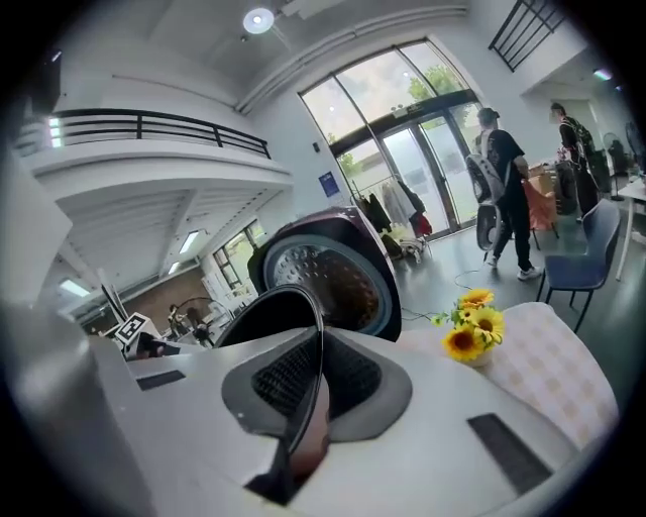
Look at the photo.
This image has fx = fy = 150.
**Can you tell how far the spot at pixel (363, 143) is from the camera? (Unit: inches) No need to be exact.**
Depth: 104 in.

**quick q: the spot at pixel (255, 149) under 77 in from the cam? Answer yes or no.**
no

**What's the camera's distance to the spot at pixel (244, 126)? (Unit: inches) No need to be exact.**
Approximately 106 in.

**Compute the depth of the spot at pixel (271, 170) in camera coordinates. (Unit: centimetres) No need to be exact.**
Its depth is about 262 cm.

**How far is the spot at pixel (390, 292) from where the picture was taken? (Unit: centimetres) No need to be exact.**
About 19 cm.

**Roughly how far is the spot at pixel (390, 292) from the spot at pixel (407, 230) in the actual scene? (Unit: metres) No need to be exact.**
2.83 m or so.

